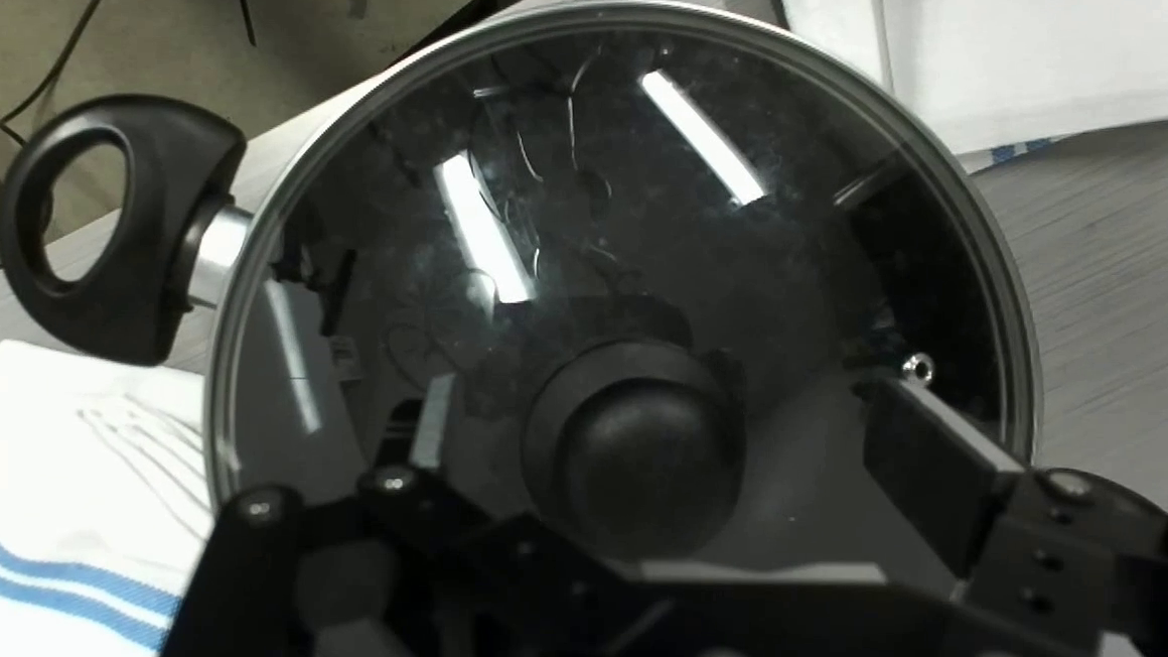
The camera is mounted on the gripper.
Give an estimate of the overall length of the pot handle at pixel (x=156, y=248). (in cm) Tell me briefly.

The span of the pot handle at pixel (x=156, y=248) along its longest direction is 7.8 cm.

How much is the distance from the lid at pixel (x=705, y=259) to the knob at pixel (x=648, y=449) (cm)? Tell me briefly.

Between the lid at pixel (x=705, y=259) and the knob at pixel (x=648, y=449), the distance is 6.7 cm.

